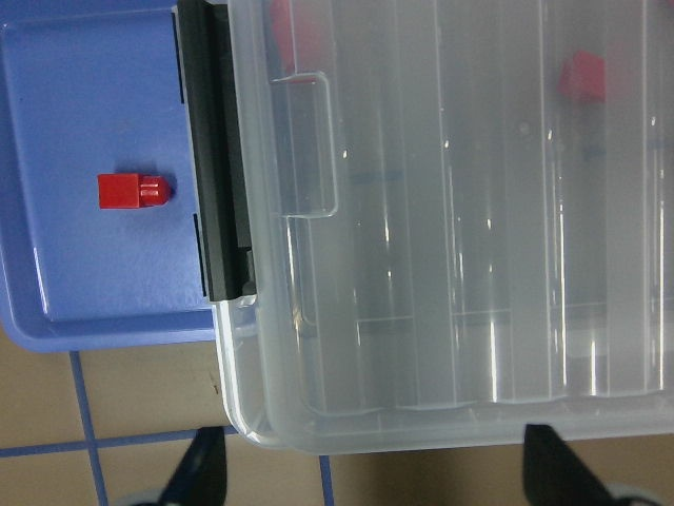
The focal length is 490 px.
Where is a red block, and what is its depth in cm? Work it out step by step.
Location: (120, 190)
Endpoints: (134, 174), (134, 208)
Apparent size = 208 − 174 = 34 px
Real size ≈ 3.0 cm
Depth = focal length × real size ÷ apparent size = 490 × 3.0 ÷ 34 = 43.2 cm
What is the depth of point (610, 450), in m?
0.504
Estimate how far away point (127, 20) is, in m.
0.449
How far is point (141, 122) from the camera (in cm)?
46.2
